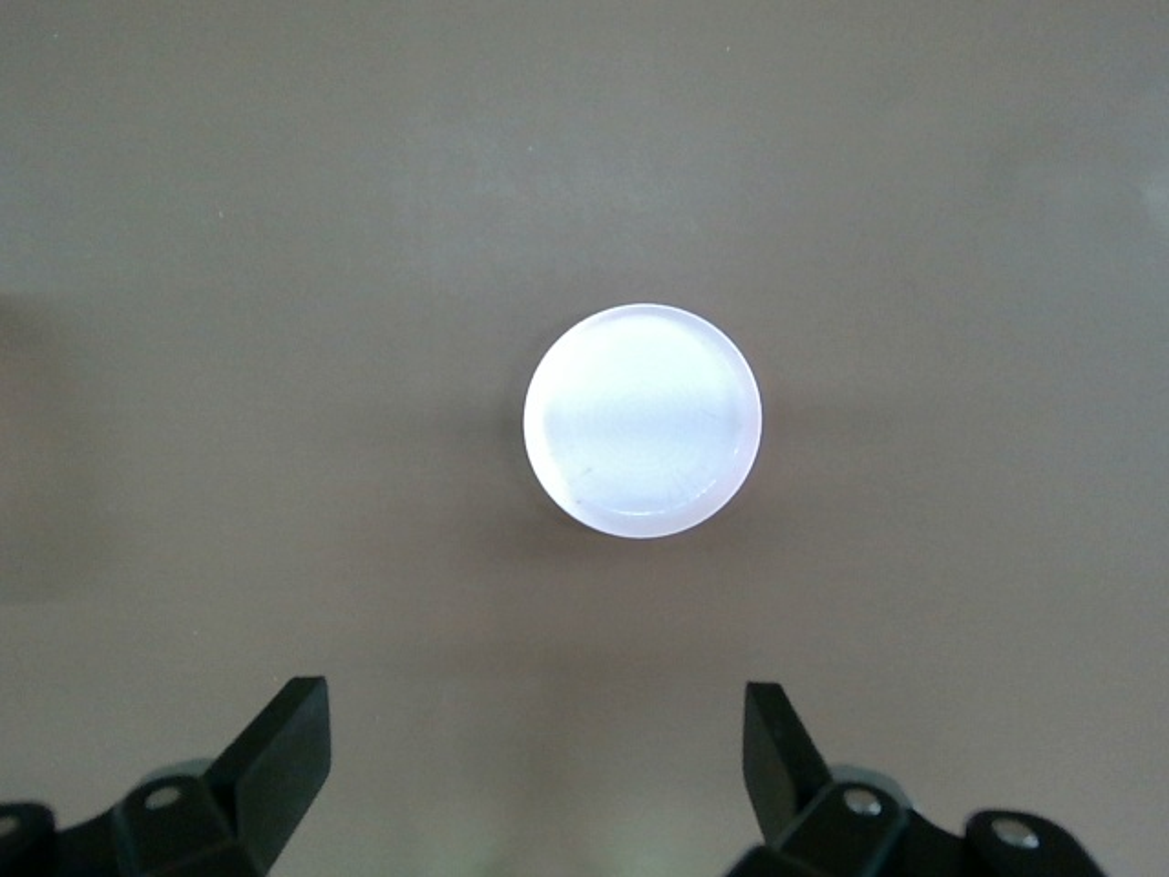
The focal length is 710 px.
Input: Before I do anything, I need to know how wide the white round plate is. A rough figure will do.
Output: 18 centimetres
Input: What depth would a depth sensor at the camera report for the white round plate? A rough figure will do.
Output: 56 centimetres
